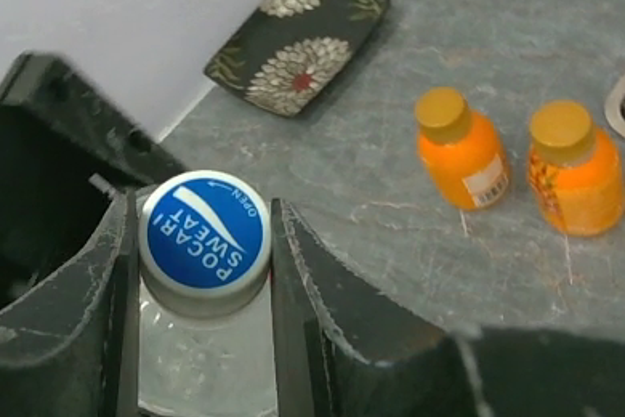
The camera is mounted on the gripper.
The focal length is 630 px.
1. I need the width of the labelled bottle at [460, 149].
A. 0.062 m B. 0.031 m
A.
2. Depth-wise, the labelled bottle at [460, 149] or the cap at [204, 225]: which comes first?
A. the cap B. the labelled bottle
A.
